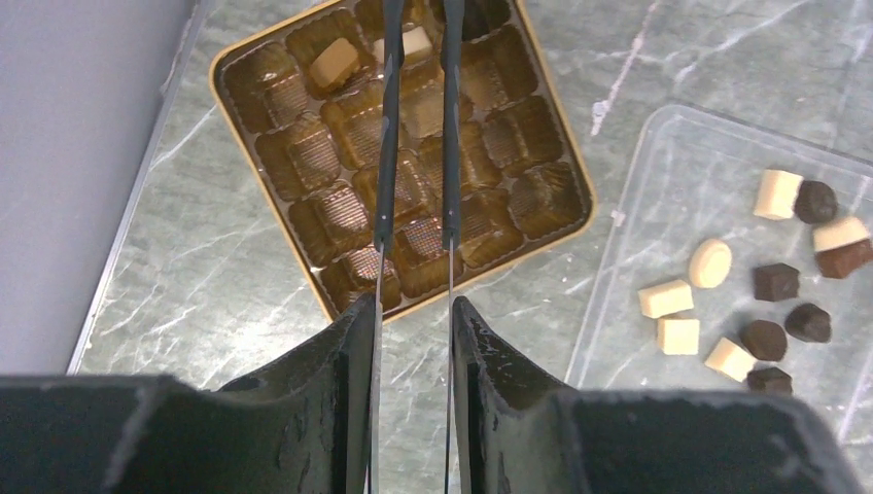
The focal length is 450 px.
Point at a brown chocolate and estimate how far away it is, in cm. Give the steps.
Location: (762, 337)
Opposite edges: (763, 320), (763, 360)
Size in the image = 360 - 320 = 40 px
Physical size: about 3.1 cm
Depth = focal length * physical size / size in the image = 450 * 3.1 / 40 = 34.9 cm
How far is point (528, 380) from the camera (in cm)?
7.8
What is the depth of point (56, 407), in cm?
3.4
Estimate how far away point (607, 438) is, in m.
0.03
